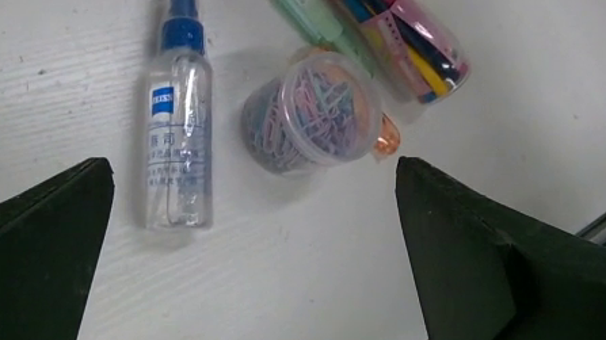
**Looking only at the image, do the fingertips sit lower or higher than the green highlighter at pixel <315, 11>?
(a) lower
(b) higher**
a

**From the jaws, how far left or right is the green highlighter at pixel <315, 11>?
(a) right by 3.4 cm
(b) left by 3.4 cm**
a

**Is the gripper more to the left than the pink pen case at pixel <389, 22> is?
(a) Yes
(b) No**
a

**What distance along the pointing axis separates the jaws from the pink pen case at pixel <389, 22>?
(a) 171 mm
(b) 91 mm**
a

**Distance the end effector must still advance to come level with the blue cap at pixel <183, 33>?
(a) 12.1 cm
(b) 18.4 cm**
a

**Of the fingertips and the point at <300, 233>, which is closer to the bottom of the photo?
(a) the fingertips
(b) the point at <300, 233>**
b

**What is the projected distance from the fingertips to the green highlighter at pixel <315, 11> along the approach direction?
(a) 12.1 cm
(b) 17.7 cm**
b

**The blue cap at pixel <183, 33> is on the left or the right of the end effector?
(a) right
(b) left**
b

